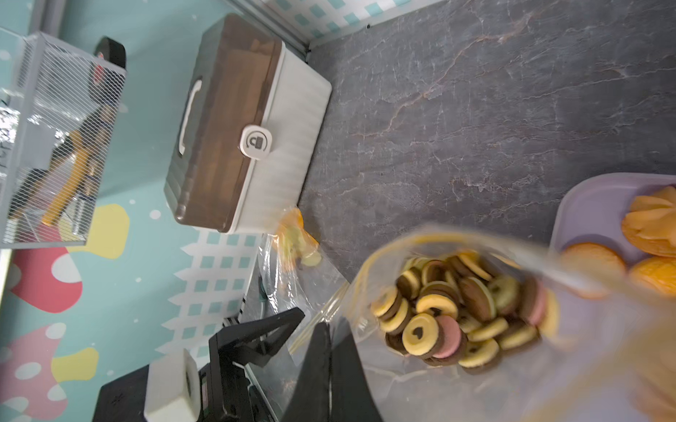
[INFO] viewer distance to pixel (273, 147): 426 mm
[INFO] viewer distance to pixel (63, 38): 368 mm
[INFO] viewer distance to pixel (604, 65): 228 mm
[INFO] viewer distance to pixel (64, 381): 480 mm
[INFO] viewer distance to pixel (460, 70): 319 mm
[INFO] viewer distance to pixel (345, 329): 88 mm
[INFO] estimated depth of pixel (71, 312): 459 mm
